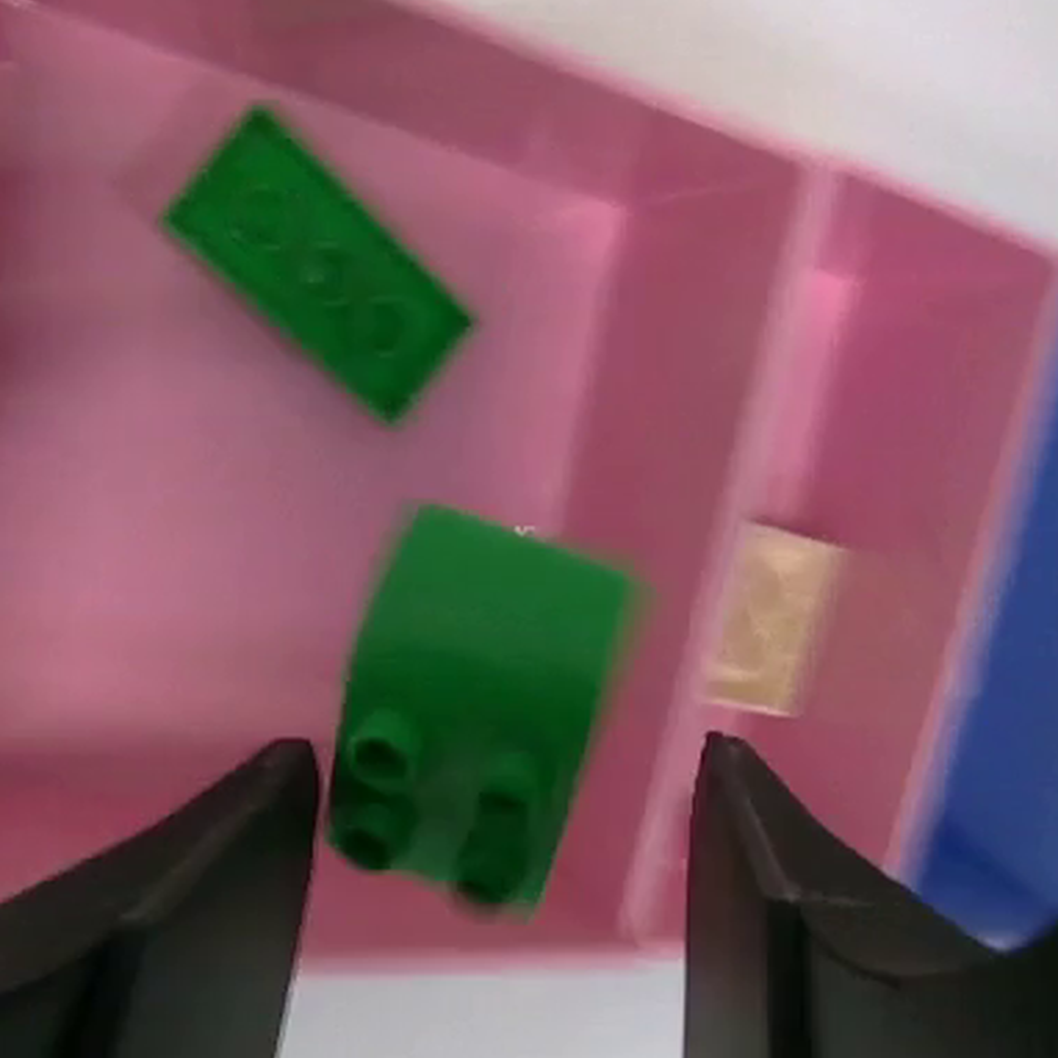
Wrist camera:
Q1. For someone being photographed and looking back at this camera, is the green lego at (x=264, y=214) on their left or right? Format: JSON
A1. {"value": "right"}

Q2. If you read the photo like a line of English text, does the green lego at (x=264, y=214) come after or before the middle? Format: JSON
A2. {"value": "before"}

Q3. Swinging the camera to the right, is the pink container at (x=142, y=510) lost from view earlier or later than the middle of the current shot? Format: JSON
A3. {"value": "earlier"}

